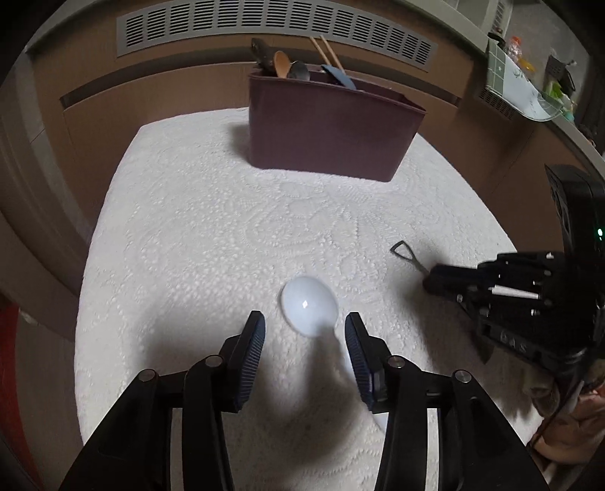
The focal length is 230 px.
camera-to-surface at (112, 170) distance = 326 mm
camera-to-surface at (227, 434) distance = 101 mm
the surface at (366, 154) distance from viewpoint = 232 mm
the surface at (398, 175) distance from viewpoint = 284 mm
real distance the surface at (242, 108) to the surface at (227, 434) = 440 mm
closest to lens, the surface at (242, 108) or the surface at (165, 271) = The surface at (165, 271)
